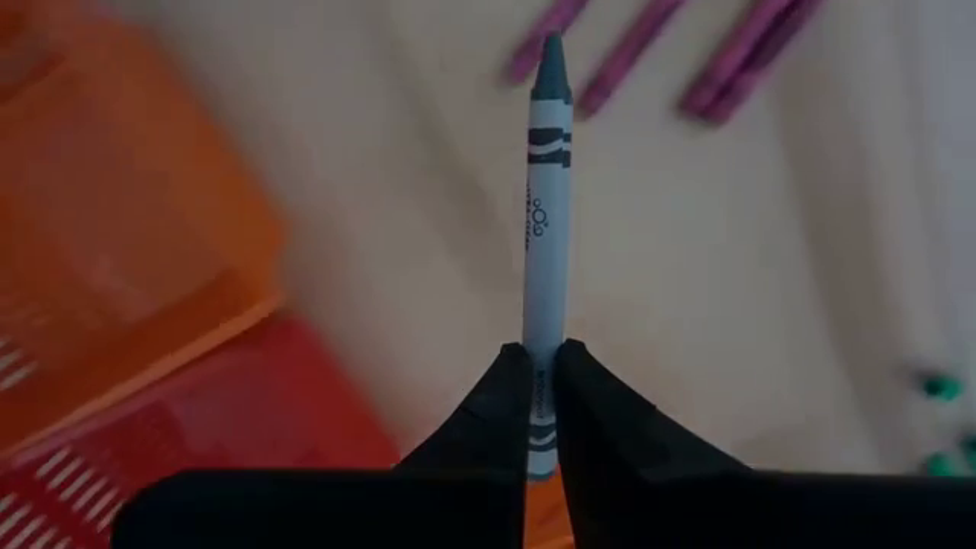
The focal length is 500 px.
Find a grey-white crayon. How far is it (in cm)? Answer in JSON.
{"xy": [542, 229], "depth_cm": 9.7}
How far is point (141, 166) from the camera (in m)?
0.18
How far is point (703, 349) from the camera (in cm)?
21.6
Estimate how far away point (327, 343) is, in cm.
21.3
